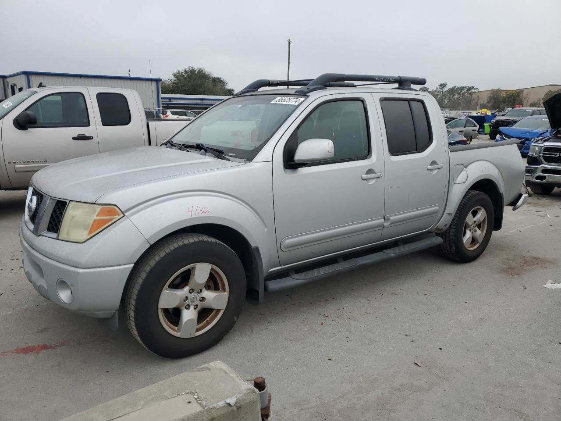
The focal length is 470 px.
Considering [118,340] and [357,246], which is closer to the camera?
[118,340]

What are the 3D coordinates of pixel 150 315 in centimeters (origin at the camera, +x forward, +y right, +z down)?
(289, -80, 64)

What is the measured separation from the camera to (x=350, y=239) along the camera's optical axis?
157 inches

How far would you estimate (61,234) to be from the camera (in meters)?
2.86

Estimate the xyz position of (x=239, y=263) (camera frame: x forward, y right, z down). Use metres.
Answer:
(3.25, -0.28, 0.37)

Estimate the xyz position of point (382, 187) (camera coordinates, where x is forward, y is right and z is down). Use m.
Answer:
(4.07, 0.89, -0.20)

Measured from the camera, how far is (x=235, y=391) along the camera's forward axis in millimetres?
2057

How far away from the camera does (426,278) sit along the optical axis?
4809 millimetres

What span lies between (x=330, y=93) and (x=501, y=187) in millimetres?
2626

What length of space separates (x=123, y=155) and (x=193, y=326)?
1.59 m

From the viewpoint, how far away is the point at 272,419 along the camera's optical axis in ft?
8.57

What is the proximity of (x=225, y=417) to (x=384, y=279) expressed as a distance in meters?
3.08

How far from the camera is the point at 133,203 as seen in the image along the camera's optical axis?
2830mm

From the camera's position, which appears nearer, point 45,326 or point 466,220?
point 45,326

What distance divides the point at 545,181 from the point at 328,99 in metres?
7.36

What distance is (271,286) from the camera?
3500 millimetres

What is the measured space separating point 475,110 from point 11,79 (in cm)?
6170

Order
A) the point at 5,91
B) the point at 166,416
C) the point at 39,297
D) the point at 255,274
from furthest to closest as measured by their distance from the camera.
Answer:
the point at 5,91 > the point at 39,297 > the point at 255,274 > the point at 166,416

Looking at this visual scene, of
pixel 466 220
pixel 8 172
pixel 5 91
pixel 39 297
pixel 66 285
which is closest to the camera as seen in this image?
pixel 66 285

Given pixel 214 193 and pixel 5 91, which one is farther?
pixel 5 91

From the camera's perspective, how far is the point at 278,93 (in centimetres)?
405

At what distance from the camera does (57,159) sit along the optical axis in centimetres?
704

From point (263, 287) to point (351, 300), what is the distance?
112 cm
